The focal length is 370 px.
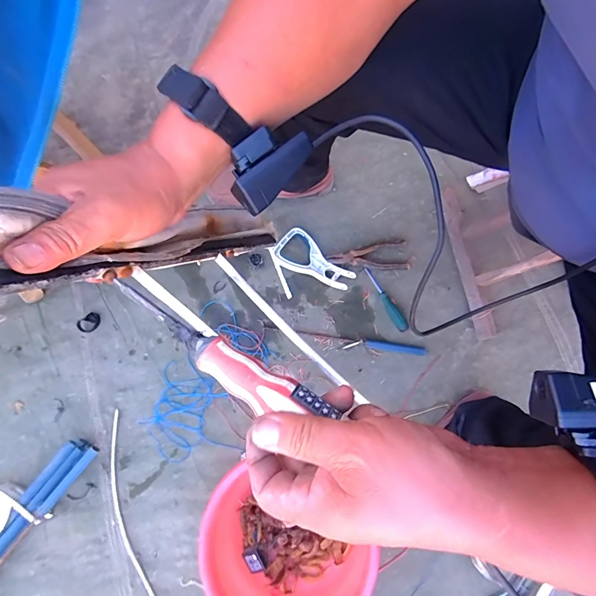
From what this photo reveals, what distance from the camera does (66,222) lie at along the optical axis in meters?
0.224

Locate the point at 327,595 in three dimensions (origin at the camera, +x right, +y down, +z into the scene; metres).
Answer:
(0.045, 0.443, 0.530)

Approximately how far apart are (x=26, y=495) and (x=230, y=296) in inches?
18.24

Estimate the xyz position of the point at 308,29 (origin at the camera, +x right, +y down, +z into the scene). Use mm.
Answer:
(8, -181, 254)

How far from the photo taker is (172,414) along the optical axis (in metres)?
0.661

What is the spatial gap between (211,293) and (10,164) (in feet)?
1.243

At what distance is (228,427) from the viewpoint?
67.4cm

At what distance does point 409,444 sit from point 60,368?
715 millimetres

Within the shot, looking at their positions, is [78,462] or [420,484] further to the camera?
[78,462]

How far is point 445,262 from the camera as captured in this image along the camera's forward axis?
0.743m

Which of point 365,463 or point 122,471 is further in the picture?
point 122,471

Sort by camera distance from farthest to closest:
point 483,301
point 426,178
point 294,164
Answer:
point 426,178
point 483,301
point 294,164

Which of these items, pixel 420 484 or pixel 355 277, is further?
pixel 355 277

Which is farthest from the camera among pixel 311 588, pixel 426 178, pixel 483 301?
pixel 426 178

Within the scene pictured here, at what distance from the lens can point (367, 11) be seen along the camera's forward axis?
0.256 m

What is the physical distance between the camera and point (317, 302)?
0.731 metres

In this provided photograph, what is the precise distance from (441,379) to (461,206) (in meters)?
0.369

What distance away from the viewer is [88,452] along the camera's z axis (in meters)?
0.618

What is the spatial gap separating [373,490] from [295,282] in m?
0.577

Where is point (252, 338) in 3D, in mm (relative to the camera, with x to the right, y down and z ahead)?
(-86, 80, 717)

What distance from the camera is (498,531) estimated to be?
0.163 metres

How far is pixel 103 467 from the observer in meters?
0.659

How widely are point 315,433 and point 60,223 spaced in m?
0.190
